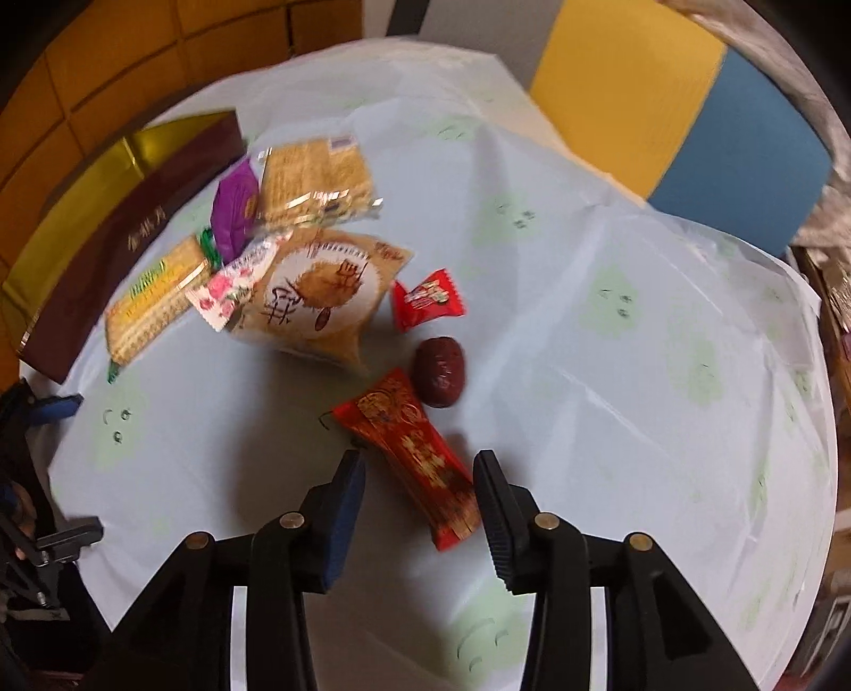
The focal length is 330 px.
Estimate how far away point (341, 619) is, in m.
0.112
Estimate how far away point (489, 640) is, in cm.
11.1
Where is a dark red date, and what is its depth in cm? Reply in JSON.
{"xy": [440, 372], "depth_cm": 14.4}
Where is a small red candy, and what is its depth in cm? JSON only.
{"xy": [426, 299], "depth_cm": 17.3}
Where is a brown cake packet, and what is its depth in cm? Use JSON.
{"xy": [325, 298], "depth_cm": 14.6}
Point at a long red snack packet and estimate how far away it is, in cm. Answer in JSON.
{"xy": [410, 452], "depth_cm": 13.4}
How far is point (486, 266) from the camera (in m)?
0.186
